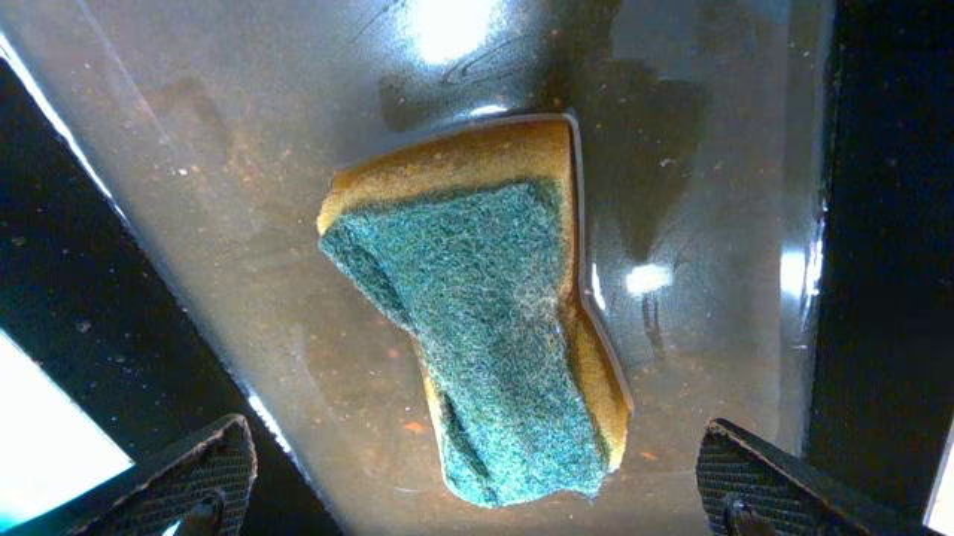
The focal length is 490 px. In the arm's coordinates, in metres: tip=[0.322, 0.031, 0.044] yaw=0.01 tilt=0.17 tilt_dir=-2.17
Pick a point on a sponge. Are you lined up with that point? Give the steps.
Sponge: at (485, 311)
Spot straight below the gripper: (479, 380)
Error right in the picture ≈ 0.001 m
Error up in the picture ≈ 0.019 m
Picture right, in the arm's axes = (cos(yaw), sin(yaw)) = (cos(0.01), sin(0.01)) = (1.000, 0.010)
Picture up, in the arm's axes = (-sin(yaw), cos(yaw)) = (-0.010, 1.000)
Move = error right × picture right + error up × picture up = 0.001 × (1.000, 0.010) + 0.019 × (-0.010, 1.000) = (0.001, 0.019) m
Target = tip + move = (0.322, 0.031) + (0.001, 0.019) = (0.323, 0.050) m
Distance to move = √(0.001² + 0.019²) = 0.019 m
Lined up (within 0.02 m)? 0.019 < 0.02, so yes
